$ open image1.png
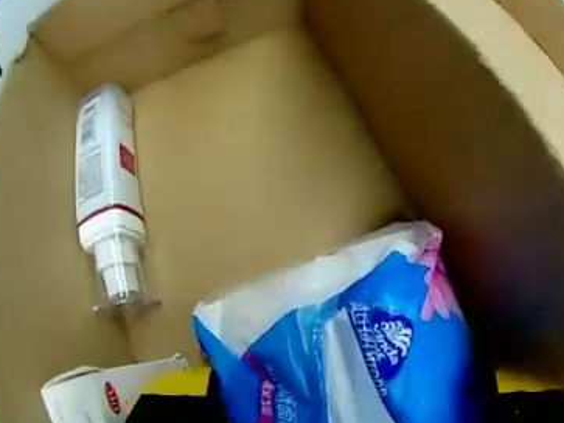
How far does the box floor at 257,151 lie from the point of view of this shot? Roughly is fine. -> 16 centimeters
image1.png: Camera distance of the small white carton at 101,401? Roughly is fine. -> 7 centimeters
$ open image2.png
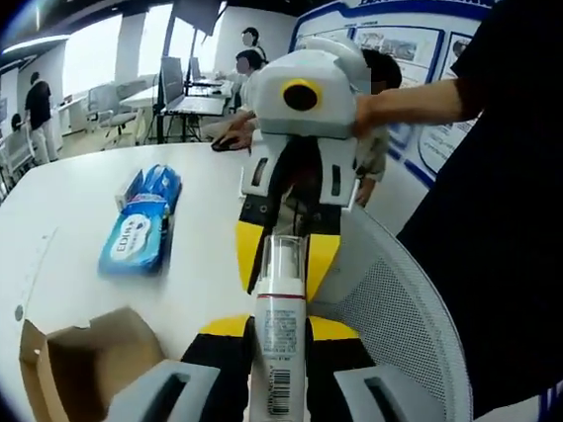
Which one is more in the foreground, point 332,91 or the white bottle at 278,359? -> the white bottle at 278,359
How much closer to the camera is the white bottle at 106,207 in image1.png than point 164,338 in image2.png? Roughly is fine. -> 9 centimeters
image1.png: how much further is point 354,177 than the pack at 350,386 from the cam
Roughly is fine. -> 8 centimeters
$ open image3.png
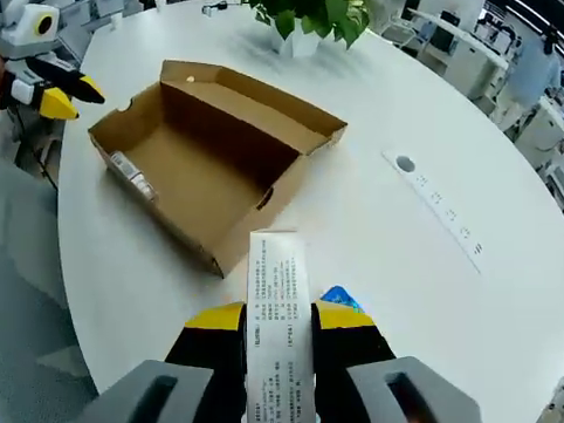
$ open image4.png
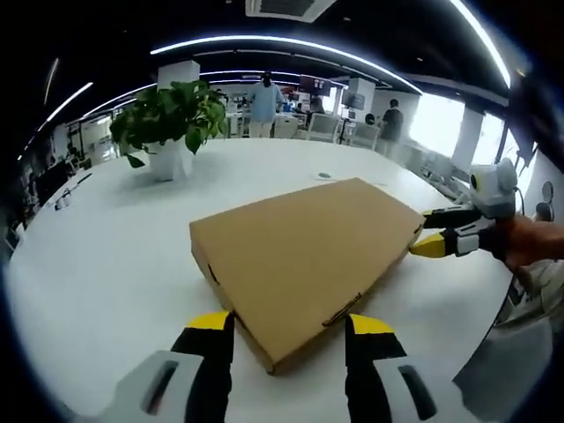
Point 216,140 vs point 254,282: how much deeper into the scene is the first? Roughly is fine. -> 75 centimeters
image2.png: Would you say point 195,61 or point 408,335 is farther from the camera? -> point 195,61
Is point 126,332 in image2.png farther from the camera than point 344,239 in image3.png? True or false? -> false
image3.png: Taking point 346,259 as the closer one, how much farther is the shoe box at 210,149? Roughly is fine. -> 7 centimeters
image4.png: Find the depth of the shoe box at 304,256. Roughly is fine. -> 15 centimeters
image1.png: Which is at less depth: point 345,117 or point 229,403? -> point 229,403
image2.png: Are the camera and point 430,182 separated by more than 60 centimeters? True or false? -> true
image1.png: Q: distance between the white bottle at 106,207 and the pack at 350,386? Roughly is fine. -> 12 centimeters
